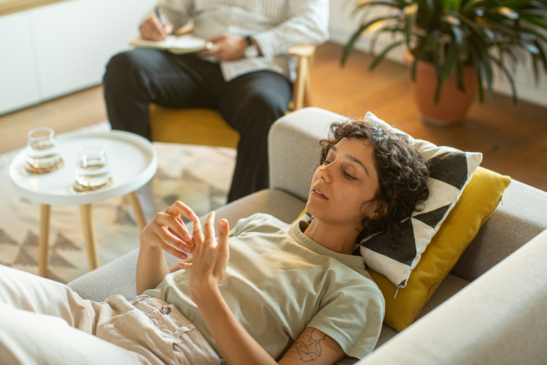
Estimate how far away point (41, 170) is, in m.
1.676
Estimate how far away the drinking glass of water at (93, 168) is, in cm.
158.3
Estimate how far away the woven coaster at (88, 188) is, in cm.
158.2
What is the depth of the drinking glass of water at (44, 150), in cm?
167.2
